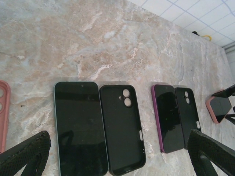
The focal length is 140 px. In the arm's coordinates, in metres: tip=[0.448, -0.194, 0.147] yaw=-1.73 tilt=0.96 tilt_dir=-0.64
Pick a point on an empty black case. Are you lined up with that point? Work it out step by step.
Empty black case: at (123, 121)
Going straight down, the gripper lands at: (67, 138)
Offset right in the image: about 0.097 m
Offset up in the image: about 0.030 m
Image right, in the arm's axes = (cos(yaw), sin(yaw)) = (cos(-1.73), sin(-1.73)) = (-0.159, -0.987)
Image up, in the arm's axes = (-sin(yaw), cos(yaw)) = (0.987, -0.159)
Move = offset right * image right + offset up * image up = 0.097 * (-0.159, -0.987) + 0.030 * (0.987, -0.159) = (0.014, -0.101) m
Target = tip + move = (0.448, -0.194) + (0.014, -0.101) = (0.462, -0.295) m
Distance to move = sqrt(0.014^2 + (-0.101)^2) = 0.102 m
Lined up (within 0.02 m)? 0.102 >= 0.02, so no
